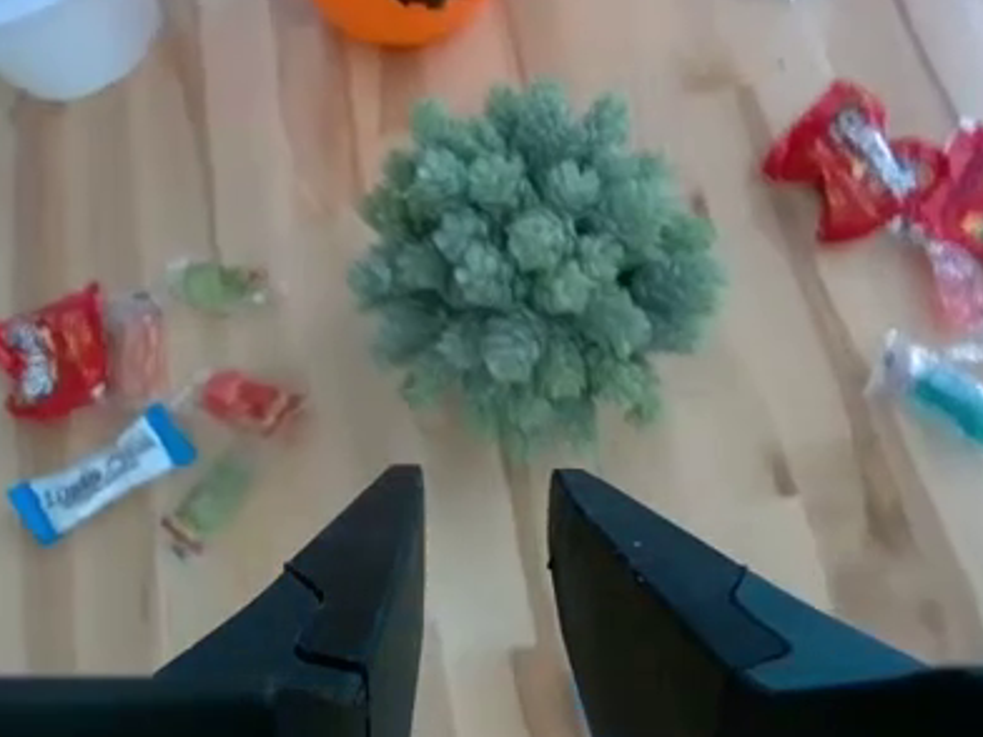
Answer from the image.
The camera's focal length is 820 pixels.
the red packet located at (46,342) horizontal side vs hand:
Left.
fingertips → the candy located at (58,500):
36 cm.
the red packet located at (46,342) distance to camera:
43 cm.
